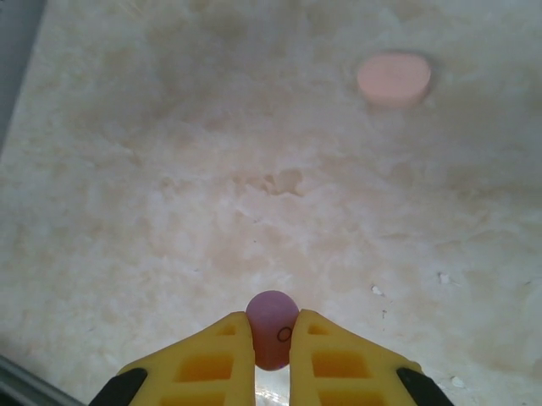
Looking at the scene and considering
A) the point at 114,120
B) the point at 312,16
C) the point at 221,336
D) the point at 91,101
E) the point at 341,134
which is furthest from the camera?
the point at 91,101

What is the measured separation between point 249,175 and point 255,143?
0.114ft

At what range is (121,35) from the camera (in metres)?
0.475

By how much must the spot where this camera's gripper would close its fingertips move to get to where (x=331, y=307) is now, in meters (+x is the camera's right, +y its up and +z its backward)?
(0.051, -0.050, -0.189)

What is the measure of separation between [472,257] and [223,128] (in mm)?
267

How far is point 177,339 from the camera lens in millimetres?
338

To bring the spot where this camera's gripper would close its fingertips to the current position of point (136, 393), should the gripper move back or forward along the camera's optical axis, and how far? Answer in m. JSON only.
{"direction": "back", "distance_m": 0.037}

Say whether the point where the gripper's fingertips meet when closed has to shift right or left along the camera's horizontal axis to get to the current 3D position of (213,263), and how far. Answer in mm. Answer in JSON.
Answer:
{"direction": "left", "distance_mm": 59}

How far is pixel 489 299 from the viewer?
0.781 feet

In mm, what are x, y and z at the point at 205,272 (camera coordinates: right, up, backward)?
(-67, -68, -340)

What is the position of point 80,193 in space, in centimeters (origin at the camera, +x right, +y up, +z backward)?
(-25.7, 1.8, -44.4)

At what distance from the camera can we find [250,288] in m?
0.317

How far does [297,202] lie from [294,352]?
24.7 cm

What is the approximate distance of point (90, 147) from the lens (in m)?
0.455

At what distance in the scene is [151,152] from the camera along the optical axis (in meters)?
0.405

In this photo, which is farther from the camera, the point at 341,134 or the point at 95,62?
the point at 95,62

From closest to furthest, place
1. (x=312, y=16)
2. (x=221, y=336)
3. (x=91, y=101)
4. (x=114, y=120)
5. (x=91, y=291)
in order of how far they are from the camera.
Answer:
(x=221, y=336) → (x=312, y=16) → (x=91, y=291) → (x=114, y=120) → (x=91, y=101)

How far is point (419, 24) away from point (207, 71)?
0.757 feet

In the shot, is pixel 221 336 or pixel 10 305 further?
pixel 10 305

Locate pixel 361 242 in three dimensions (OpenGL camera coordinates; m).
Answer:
(0.076, -0.030, -0.283)

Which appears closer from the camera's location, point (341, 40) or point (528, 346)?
point (528, 346)

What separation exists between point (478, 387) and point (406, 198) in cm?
14.5

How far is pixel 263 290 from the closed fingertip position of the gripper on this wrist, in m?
0.221

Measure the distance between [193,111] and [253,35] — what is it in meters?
0.110

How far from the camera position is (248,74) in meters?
0.368

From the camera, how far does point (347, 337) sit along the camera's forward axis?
0.076 meters

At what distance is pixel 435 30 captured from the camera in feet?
0.957
